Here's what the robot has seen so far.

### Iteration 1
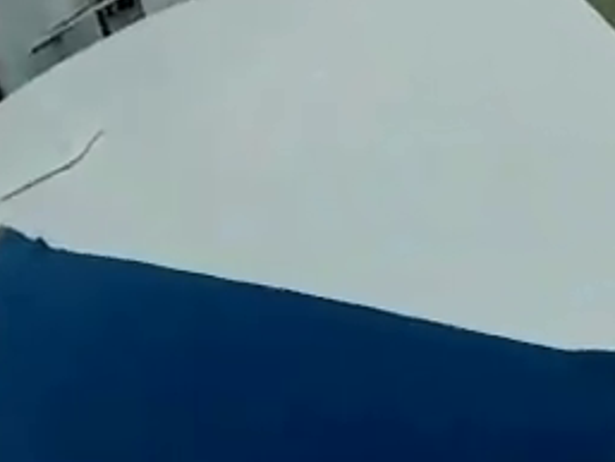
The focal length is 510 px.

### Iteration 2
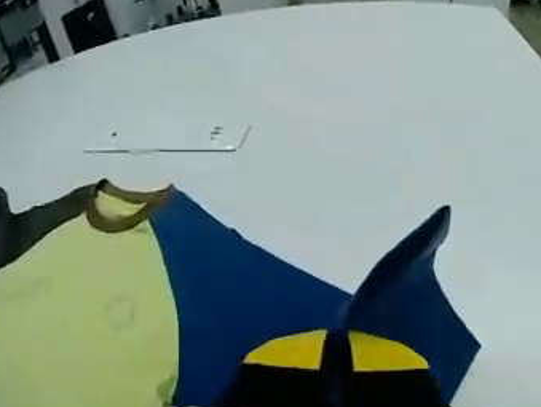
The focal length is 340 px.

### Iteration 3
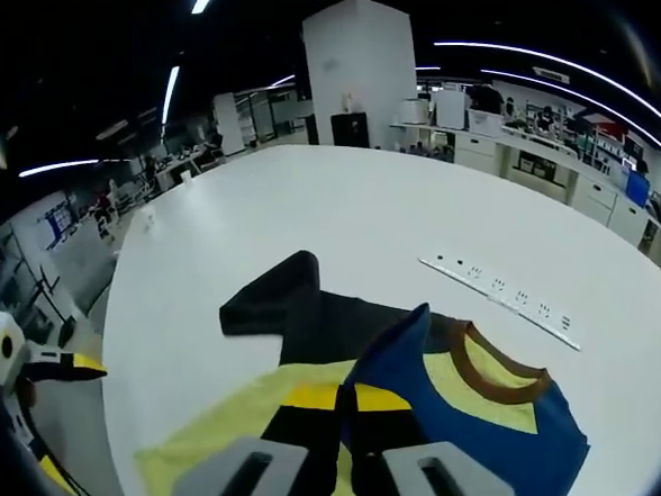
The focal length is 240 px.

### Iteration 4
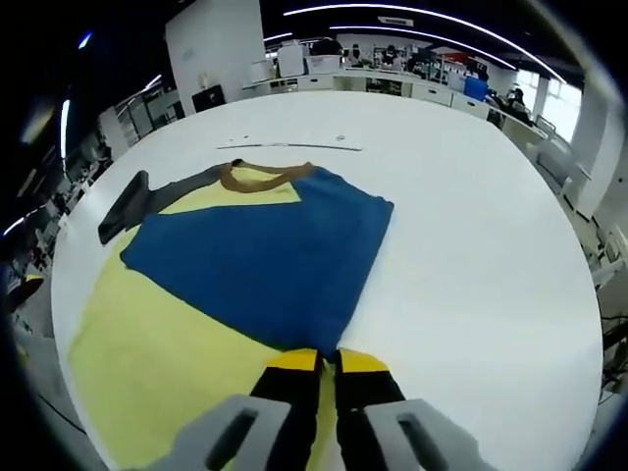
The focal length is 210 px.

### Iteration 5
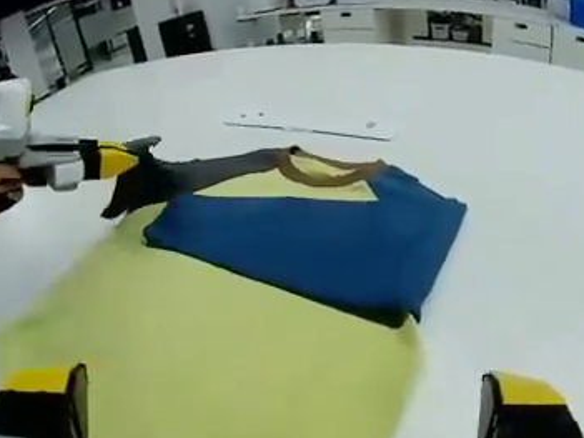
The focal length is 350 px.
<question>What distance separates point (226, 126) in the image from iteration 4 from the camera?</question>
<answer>approximately 45.2cm</answer>
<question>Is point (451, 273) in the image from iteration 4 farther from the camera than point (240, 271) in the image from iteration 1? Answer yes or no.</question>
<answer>no</answer>
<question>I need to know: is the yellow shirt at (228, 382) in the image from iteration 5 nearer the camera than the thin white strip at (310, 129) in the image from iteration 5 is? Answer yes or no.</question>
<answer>yes</answer>
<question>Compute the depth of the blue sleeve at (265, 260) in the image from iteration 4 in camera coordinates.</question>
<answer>approximately 15.0cm</answer>
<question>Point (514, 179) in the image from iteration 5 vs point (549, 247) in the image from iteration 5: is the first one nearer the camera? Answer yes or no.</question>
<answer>no</answer>
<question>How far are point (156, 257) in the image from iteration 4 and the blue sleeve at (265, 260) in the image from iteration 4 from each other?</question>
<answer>approximately 13.4cm</answer>
